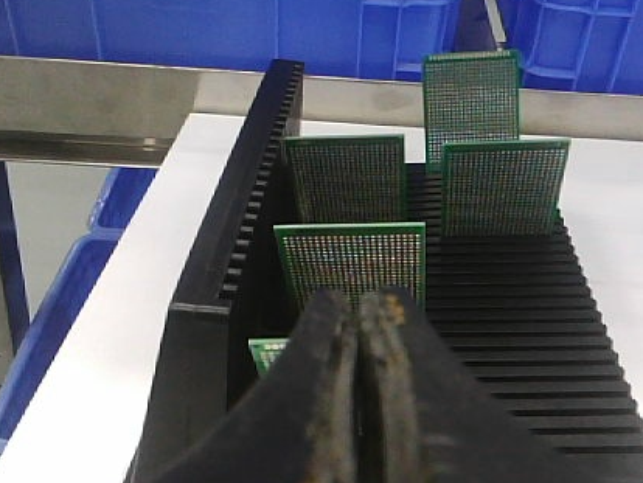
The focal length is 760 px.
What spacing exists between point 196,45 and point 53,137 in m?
0.158

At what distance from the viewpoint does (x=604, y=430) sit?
0.981 ft

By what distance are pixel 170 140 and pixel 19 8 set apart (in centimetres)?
15.0

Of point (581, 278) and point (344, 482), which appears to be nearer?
point (344, 482)

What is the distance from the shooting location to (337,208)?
413 mm

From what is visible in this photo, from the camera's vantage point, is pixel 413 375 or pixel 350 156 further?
pixel 350 156

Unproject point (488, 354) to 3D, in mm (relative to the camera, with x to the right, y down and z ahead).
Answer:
(73, 49, 336)

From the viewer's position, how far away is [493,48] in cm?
63.0

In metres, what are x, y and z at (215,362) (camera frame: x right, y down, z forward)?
(-0.035, 0.040, 0.263)

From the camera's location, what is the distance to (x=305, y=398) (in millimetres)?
88

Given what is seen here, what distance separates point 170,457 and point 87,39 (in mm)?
407

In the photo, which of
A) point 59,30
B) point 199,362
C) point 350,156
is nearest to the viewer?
point 199,362

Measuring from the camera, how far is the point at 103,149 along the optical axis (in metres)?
0.645

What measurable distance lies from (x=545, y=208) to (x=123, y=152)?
38.0 cm

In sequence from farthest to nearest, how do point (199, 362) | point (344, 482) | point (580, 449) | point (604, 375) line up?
1. point (604, 375)
2. point (580, 449)
3. point (199, 362)
4. point (344, 482)

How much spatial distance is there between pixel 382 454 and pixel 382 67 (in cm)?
52.7

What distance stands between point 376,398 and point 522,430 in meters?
0.024

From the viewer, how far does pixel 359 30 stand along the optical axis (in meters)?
0.569

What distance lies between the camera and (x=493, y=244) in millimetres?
408

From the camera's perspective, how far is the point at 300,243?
30.7cm

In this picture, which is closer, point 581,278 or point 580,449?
point 580,449

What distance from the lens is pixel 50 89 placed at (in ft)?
1.985

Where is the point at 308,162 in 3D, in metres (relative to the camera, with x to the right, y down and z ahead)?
(-0.007, -0.040, 0.383)
